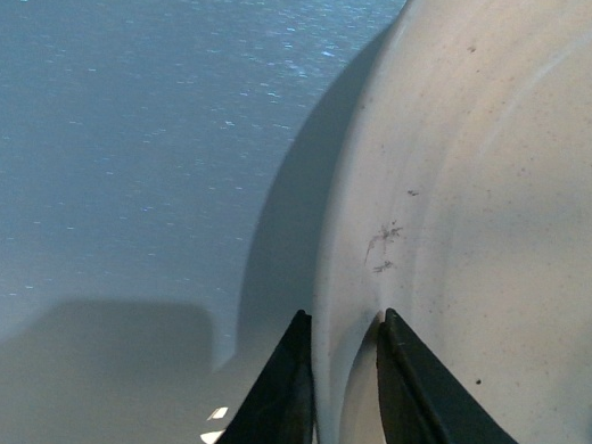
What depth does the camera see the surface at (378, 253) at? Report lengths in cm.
9.6 cm

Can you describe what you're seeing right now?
Dark gripper fingers are at the rim of a pale, curved dish-like object with a few dark marks, above a speckled blue-grey surface that has shadows on it.

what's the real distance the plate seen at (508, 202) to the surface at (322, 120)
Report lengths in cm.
4.8 cm

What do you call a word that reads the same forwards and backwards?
A palindrome

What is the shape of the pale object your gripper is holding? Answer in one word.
Round

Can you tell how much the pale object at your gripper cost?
No, I can't tell its price from the photo.

